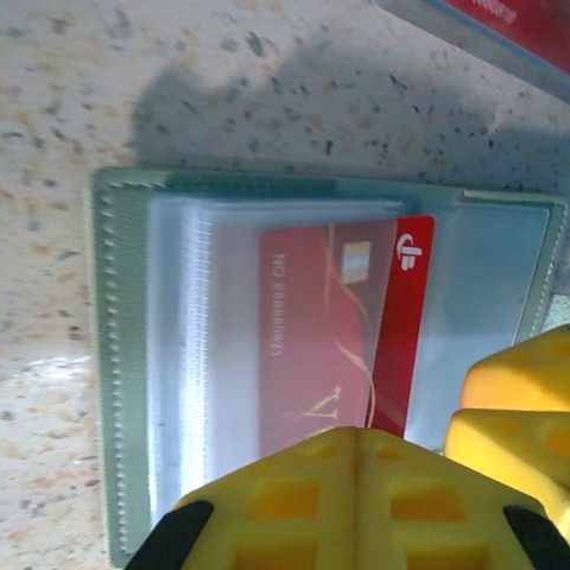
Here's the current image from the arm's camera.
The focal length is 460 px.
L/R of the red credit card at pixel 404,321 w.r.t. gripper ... right
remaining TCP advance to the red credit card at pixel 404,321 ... 2.0 inches
